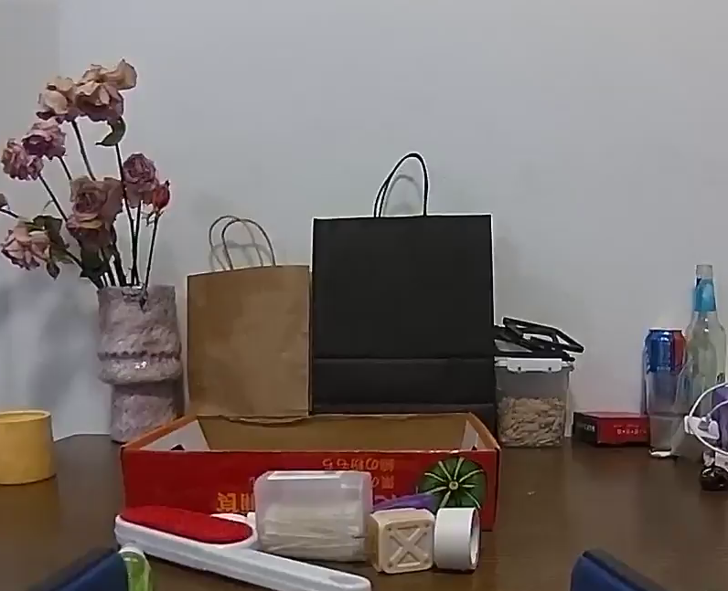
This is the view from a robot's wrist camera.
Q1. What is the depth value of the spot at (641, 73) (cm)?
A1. About 100.9cm from the camera.

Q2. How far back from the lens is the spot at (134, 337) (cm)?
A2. Approximately 96.7cm.

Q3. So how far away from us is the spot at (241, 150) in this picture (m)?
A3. It's 1.084m away.

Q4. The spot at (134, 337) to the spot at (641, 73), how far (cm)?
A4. About 89.8cm apart.

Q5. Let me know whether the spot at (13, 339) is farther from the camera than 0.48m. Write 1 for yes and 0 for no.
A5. 1

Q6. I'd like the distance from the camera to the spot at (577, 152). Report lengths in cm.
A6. 101.8cm, roughly.

